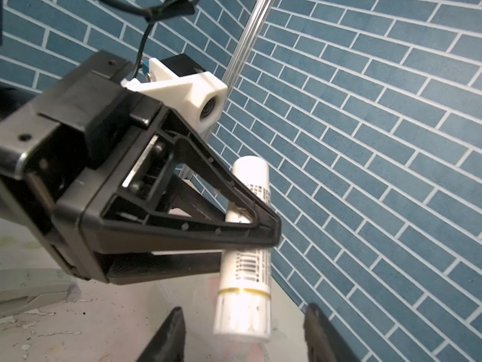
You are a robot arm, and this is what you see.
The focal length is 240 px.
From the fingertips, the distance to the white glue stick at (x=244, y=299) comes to 0.7 cm.
